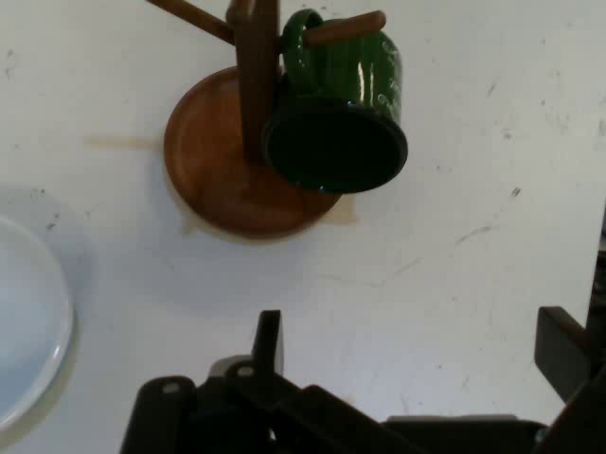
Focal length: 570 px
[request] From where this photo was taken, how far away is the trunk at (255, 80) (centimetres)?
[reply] Looks like 34.9 centimetres.
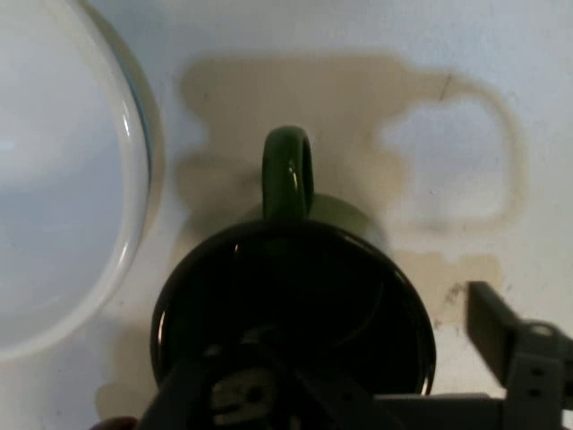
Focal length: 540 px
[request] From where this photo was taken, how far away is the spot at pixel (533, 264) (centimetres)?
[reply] Looks like 23.0 centimetres.
